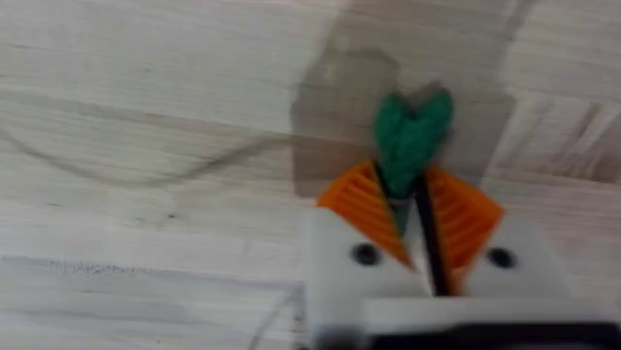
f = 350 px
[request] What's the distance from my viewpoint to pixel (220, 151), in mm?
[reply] 182
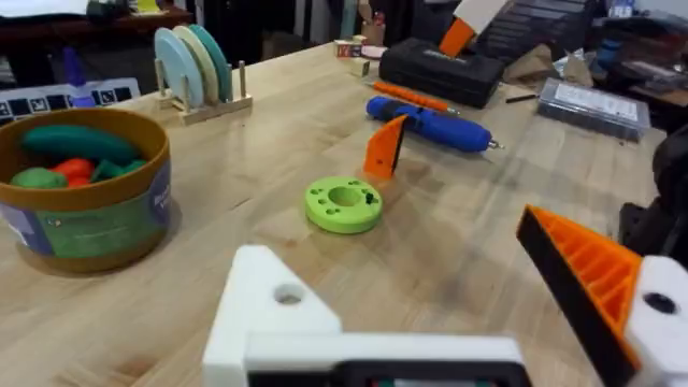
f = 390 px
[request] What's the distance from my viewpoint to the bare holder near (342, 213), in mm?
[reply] 422
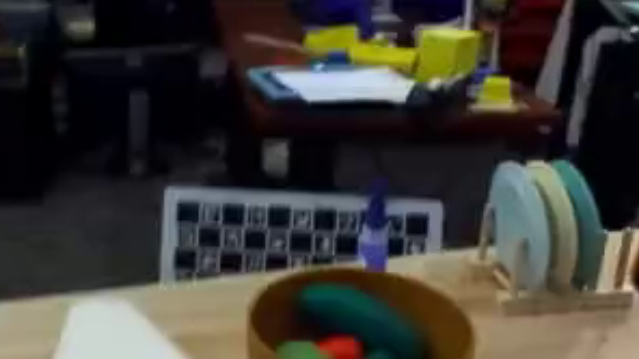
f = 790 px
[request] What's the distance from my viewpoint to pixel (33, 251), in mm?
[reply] 2735
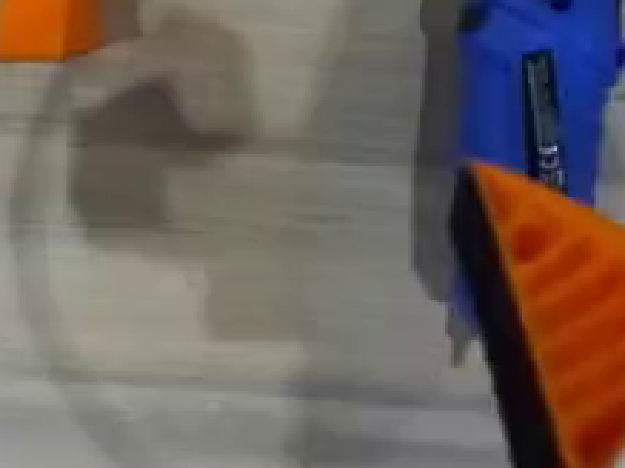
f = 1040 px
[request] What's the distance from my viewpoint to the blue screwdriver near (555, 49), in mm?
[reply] 332
